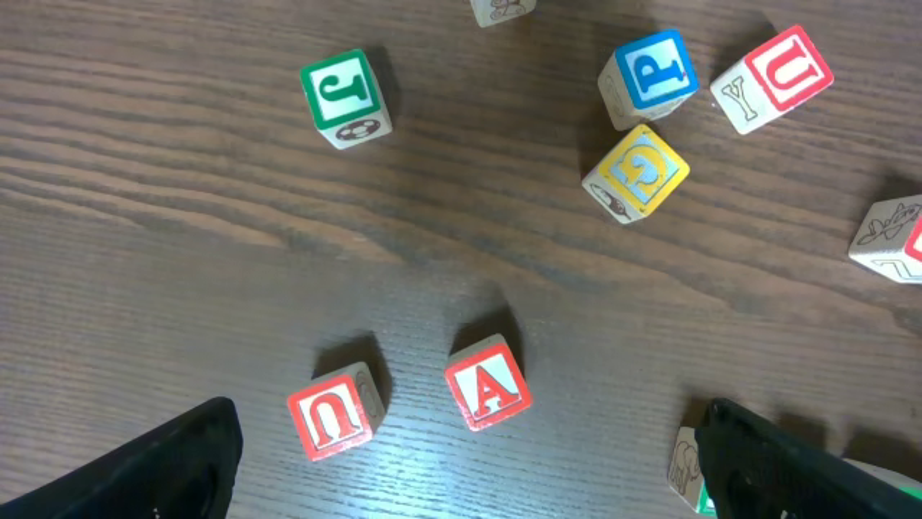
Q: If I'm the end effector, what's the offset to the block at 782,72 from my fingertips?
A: 5.5 inches right, 2.2 inches up, 5.8 inches forward.
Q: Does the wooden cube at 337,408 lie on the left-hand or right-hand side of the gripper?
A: Left.
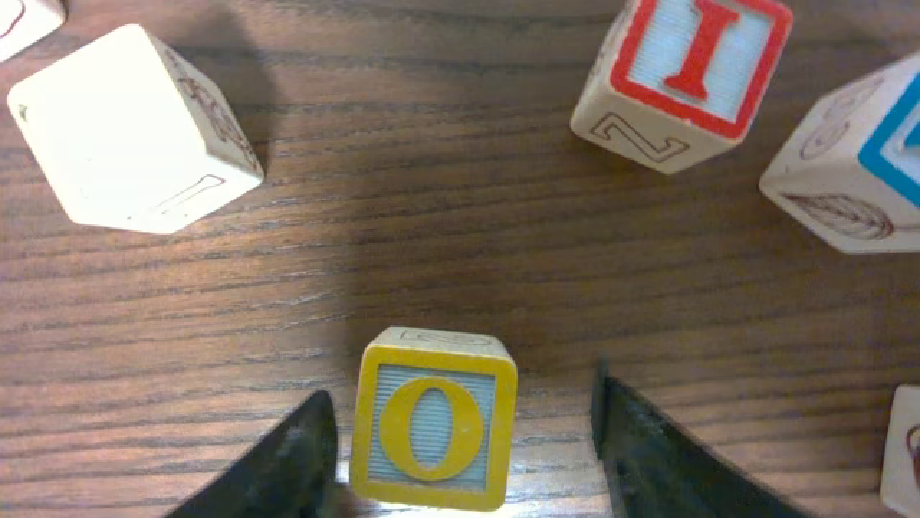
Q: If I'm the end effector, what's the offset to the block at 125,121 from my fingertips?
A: 2.5 inches left, 2.3 inches up, 0.8 inches forward.
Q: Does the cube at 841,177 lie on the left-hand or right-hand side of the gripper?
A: Right.
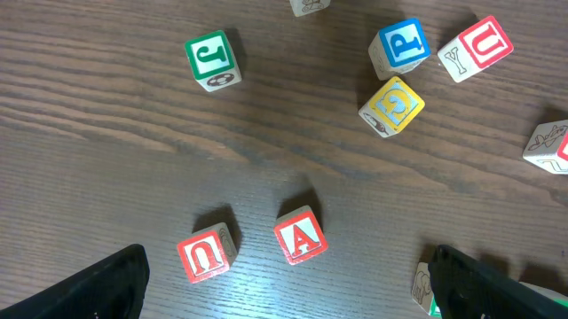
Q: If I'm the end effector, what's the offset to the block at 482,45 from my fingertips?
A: 5.5 inches right, 2.2 inches up, 5.8 inches forward.
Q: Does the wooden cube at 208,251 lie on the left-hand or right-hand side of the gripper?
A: Left.
